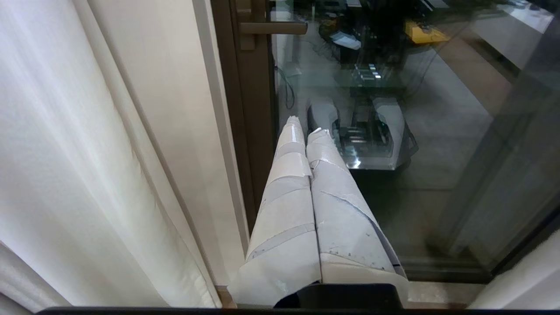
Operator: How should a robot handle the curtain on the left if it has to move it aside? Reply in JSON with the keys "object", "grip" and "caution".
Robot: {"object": "curtain", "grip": "pinch a fold of the fabric gently", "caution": "pull slowly sideways so the cloth does not snag or tear"}
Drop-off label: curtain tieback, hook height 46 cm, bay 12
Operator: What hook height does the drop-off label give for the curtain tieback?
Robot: The label gives a hook height of 46 cm.
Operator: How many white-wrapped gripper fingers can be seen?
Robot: Two white-wrapped gripper fingers can be seen.
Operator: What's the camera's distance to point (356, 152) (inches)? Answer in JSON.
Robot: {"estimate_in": 29.3}
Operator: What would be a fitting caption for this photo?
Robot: A gripper with white-wrapped fingers points toward a dark-framed glass door beside a pale curtain.
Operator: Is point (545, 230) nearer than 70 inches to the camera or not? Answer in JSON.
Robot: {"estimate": true}
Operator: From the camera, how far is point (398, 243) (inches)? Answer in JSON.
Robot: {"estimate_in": 41.0}
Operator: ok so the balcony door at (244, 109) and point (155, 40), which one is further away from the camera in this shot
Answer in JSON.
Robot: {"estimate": "balcony door at (244, 109)"}
